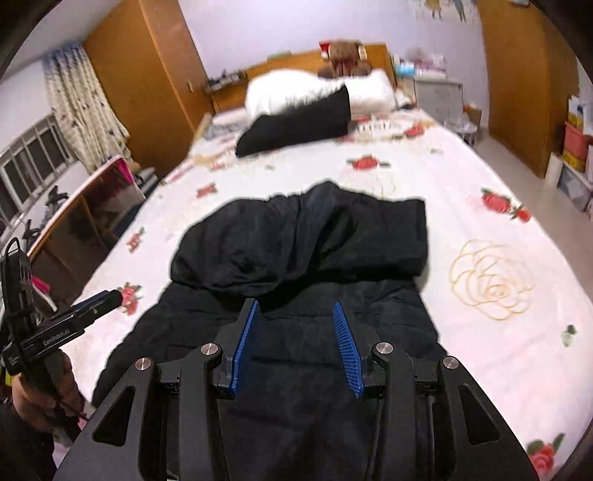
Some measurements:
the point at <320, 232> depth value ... 13.0 inches
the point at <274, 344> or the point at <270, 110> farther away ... the point at <270, 110>
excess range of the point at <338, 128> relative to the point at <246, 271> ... 19.6 inches
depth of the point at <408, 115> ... 35.9 inches
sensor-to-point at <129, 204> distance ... 42.8 inches
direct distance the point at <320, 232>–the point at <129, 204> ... 51.1 inches
